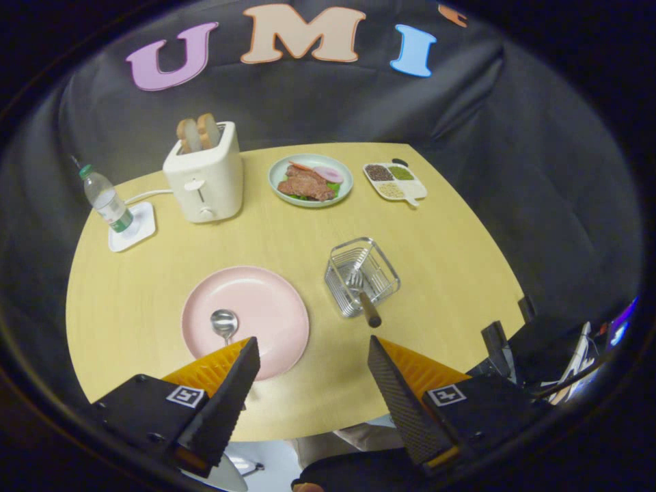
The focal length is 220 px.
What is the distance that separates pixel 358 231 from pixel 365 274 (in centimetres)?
12.6

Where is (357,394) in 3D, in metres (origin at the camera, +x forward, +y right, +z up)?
(0.269, 0.047, -0.261)

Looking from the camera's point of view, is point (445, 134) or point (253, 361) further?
point (445, 134)

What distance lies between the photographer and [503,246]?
73.6 centimetres

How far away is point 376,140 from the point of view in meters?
0.751

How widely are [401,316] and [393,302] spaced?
33 millimetres

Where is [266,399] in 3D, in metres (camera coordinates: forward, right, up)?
(0.248, -0.089, -0.261)

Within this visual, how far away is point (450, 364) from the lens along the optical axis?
30.8 cm

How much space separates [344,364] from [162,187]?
0.626 metres

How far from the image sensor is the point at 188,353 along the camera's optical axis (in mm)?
268

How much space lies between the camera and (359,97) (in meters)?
0.580

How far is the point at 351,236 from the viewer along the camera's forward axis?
454mm

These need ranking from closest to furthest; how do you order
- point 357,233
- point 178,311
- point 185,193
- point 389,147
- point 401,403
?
1. point 401,403
2. point 178,311
3. point 185,193
4. point 357,233
5. point 389,147

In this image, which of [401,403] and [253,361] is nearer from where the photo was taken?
[401,403]

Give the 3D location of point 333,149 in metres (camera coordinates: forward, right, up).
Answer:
(0.646, 0.020, 0.347)

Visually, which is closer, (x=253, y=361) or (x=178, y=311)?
(x=253, y=361)

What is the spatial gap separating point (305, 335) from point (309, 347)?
2.9cm

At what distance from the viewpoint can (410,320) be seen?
0.358 meters

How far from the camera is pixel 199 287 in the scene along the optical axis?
12.28 inches

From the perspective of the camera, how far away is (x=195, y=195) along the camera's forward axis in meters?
0.337

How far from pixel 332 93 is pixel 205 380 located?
801 mm

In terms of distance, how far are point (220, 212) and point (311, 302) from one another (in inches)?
10.24

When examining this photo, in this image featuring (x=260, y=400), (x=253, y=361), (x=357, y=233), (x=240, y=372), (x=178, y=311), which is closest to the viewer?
(x=240, y=372)
